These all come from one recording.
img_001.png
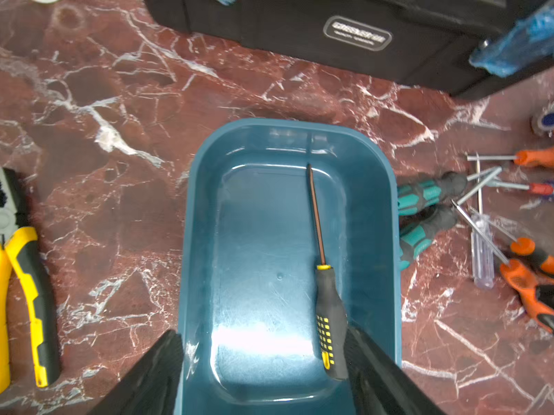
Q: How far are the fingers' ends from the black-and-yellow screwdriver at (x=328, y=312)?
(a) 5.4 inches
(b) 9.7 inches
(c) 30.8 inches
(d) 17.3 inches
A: (a) 5.4 inches
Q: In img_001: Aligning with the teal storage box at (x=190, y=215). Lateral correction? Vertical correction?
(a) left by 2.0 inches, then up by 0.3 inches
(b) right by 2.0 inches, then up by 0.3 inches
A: (a) left by 2.0 inches, then up by 0.3 inches
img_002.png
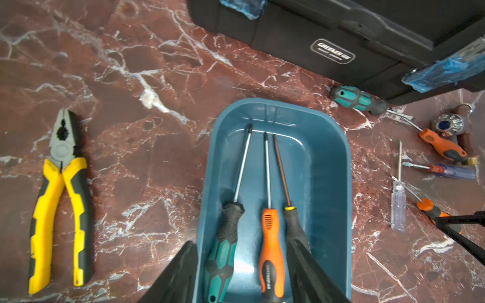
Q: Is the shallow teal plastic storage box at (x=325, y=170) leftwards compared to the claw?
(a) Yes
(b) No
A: (b) No
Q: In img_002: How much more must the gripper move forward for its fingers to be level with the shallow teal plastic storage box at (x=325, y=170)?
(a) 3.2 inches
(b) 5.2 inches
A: (b) 5.2 inches
